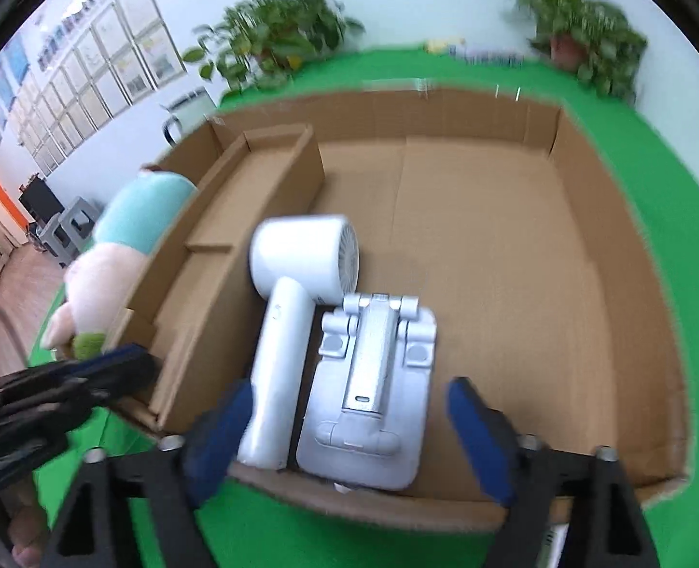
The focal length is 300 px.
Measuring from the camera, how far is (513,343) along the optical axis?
0.530 feet

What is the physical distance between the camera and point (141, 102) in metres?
1.070

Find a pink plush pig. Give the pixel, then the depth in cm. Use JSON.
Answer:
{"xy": [106, 265], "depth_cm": 15.6}

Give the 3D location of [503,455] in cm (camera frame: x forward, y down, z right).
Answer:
(6.1, 4.5, 4.1)

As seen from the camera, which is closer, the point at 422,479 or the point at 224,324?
the point at 422,479

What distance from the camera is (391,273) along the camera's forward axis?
208 millimetres

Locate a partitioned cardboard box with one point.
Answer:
[613, 275]

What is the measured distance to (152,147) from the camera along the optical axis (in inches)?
52.56

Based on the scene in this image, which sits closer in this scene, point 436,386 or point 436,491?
point 436,491

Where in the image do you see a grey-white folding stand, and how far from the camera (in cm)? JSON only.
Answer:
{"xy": [373, 380], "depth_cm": 14.2}

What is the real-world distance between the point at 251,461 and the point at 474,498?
0.385ft

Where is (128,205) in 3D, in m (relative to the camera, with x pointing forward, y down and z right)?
(0.178, -0.063, -0.172)

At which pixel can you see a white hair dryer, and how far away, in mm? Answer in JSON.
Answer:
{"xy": [296, 275], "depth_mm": 166}

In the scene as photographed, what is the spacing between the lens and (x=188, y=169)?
31.3 centimetres

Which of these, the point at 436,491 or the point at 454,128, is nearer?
the point at 436,491

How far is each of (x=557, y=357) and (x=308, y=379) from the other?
0.514ft

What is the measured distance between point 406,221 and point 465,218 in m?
0.049

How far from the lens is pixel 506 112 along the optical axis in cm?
23.9

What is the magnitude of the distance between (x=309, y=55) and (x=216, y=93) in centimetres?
66.6

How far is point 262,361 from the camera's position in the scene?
150mm

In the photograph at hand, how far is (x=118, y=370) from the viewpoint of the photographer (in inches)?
3.76
